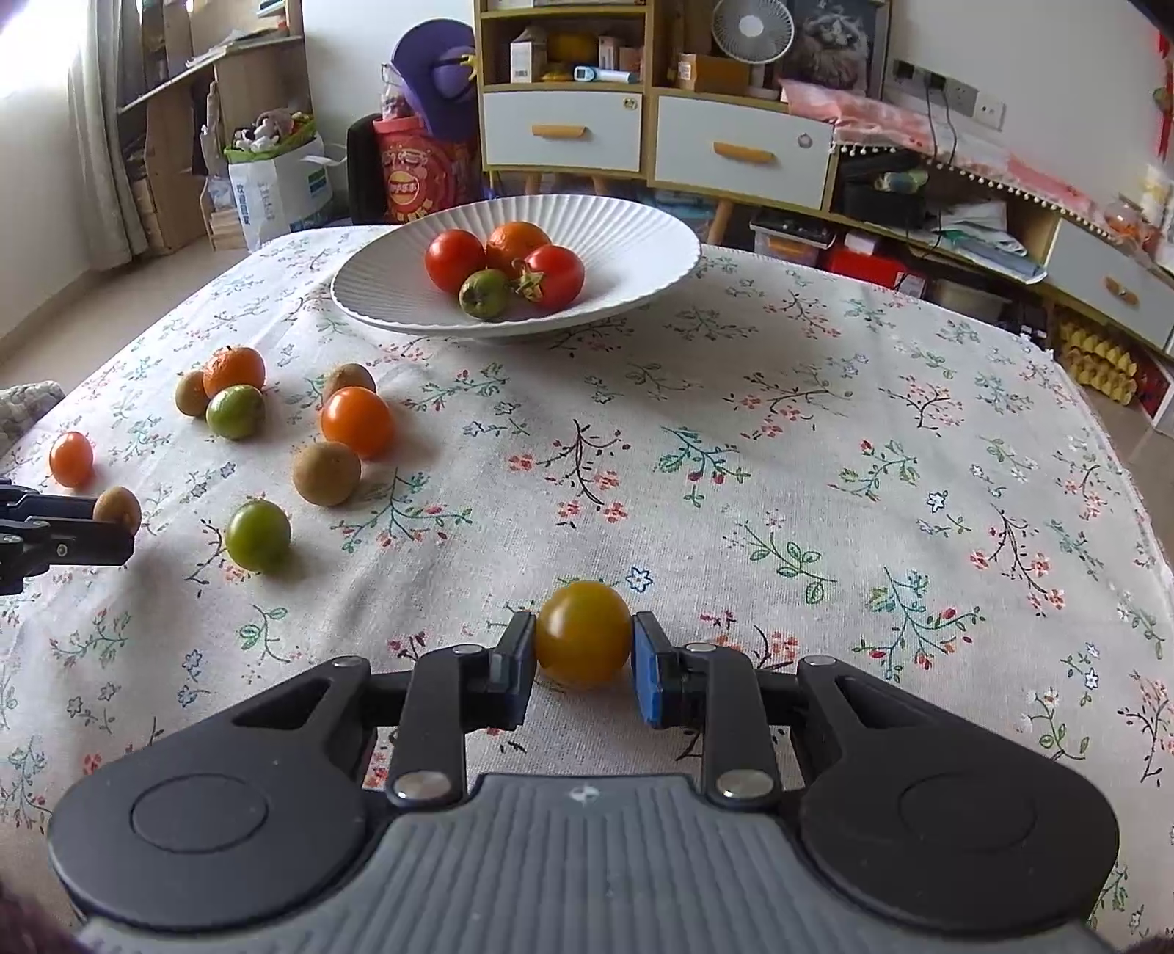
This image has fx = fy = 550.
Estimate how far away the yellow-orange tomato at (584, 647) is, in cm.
13.8
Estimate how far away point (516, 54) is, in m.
0.895
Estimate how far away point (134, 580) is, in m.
0.180
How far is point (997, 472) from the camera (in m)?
0.221
